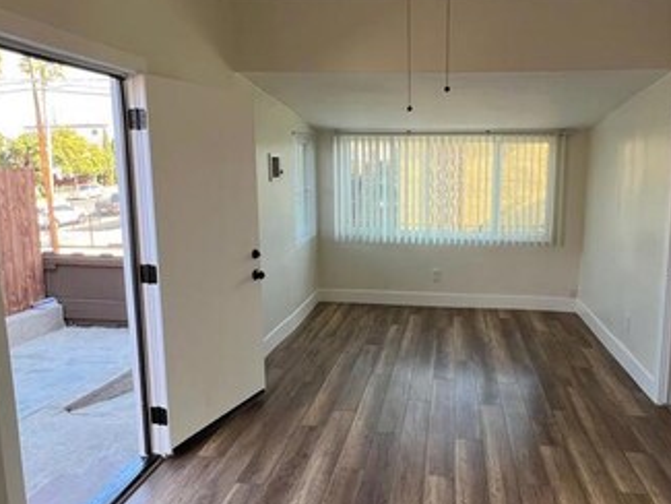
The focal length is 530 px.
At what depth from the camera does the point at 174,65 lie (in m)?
2.93

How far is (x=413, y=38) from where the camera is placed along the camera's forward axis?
3.32m

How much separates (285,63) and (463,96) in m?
1.34

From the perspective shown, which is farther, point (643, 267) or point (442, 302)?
point (442, 302)

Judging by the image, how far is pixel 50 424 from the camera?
3.45 metres

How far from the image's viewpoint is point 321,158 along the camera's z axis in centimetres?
612

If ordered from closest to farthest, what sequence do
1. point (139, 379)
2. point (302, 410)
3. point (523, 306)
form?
point (139, 379) → point (302, 410) → point (523, 306)

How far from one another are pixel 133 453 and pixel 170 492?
1.61 ft

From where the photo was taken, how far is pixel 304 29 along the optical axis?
11.3 feet

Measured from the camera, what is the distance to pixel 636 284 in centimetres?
376

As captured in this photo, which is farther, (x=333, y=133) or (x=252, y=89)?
(x=333, y=133)

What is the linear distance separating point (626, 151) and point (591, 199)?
127cm

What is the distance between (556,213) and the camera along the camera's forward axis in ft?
18.4

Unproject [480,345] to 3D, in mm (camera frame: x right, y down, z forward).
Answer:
(1340, 850, 4647)

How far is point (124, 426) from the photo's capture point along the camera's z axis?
3.37 metres

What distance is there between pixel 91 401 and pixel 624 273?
13.5 ft

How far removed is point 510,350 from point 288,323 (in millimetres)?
2077

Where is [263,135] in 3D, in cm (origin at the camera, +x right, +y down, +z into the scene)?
(-54, -92, 423)

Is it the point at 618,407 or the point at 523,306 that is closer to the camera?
the point at 618,407

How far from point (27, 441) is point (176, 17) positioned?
8.36ft

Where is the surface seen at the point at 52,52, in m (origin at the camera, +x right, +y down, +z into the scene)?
(-1.05, -0.75, 2.10)

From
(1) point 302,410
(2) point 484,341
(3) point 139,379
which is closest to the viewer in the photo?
(3) point 139,379

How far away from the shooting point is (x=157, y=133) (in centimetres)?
272
